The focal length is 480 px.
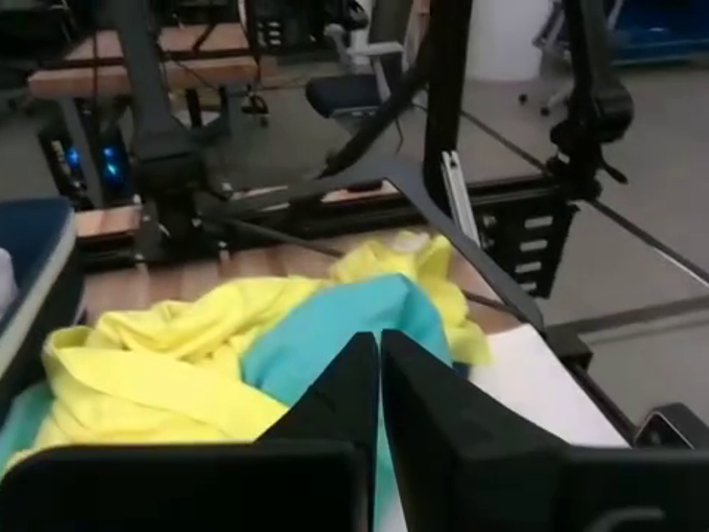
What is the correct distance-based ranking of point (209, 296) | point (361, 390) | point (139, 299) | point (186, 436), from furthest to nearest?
point (139, 299) → point (209, 296) → point (186, 436) → point (361, 390)

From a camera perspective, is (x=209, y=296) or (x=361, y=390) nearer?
(x=361, y=390)

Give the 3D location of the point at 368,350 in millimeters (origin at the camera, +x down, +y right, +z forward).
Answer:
(16, 3, 92)

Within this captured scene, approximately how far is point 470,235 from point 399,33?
2175mm

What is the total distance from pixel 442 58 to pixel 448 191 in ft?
0.56

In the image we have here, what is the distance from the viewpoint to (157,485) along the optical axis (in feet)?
0.11

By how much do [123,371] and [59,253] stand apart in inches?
7.04

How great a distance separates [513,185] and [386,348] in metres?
0.76

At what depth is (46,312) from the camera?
411mm

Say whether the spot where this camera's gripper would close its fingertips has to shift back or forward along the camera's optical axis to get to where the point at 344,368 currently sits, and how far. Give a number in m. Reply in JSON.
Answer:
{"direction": "back", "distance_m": 0.026}

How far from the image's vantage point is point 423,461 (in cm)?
7.2

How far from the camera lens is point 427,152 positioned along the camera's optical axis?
2.229 feet

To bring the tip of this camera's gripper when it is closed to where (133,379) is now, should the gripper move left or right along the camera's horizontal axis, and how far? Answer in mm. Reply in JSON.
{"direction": "left", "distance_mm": 167}

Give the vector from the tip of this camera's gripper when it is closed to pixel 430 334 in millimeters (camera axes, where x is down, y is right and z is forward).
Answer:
(33, 52, 263)

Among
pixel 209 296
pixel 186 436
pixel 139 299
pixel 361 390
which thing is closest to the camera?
pixel 361 390

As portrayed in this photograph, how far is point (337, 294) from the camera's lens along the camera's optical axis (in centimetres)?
37.6

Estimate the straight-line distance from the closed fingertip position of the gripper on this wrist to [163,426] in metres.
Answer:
0.26

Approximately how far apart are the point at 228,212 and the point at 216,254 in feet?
0.20

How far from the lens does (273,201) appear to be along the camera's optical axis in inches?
26.00

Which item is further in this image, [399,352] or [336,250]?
[336,250]

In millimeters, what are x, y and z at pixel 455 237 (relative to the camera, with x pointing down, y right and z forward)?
(-34, 119, 572)

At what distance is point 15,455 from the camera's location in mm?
310

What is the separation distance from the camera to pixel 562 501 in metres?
0.04

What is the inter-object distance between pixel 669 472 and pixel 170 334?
379 mm

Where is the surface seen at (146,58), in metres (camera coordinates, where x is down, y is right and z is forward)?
(-0.234, -0.234, 0.530)

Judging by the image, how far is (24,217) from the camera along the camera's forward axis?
495 mm

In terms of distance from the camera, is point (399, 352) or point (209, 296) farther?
point (209, 296)
